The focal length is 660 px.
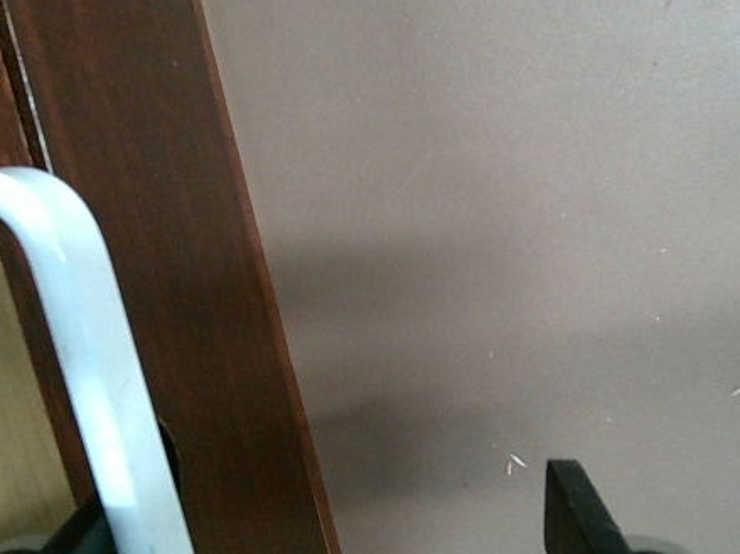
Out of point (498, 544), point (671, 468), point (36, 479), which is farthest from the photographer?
point (498, 544)

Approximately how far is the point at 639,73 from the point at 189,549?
0.674 ft

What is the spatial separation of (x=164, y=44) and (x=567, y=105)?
0.145 metres

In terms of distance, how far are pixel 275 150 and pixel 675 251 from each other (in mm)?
159

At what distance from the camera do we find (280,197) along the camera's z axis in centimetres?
26.9

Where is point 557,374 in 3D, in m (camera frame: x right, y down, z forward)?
(0.074, 0.038, 0.257)

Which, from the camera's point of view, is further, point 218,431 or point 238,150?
point 238,150

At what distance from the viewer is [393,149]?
25.3 cm

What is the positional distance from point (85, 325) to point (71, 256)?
0.040ft

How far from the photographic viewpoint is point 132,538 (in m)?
0.121

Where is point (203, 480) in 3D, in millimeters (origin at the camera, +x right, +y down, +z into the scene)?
(-51, 63, 205)

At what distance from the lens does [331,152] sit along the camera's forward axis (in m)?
0.260

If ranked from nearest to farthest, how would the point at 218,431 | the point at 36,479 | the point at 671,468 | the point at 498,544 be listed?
the point at 36,479, the point at 218,431, the point at 671,468, the point at 498,544

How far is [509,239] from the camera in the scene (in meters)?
0.250

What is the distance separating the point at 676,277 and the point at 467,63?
0.111m

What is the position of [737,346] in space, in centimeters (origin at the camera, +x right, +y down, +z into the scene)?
(13.6, 2.6, 23.8)

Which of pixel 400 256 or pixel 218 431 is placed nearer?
pixel 218 431

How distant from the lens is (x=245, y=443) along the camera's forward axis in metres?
0.234

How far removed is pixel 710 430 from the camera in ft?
0.809

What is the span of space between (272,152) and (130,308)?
0.104 meters

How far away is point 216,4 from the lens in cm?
25.8

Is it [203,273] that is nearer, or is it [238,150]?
[203,273]

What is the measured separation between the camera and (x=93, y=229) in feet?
0.398
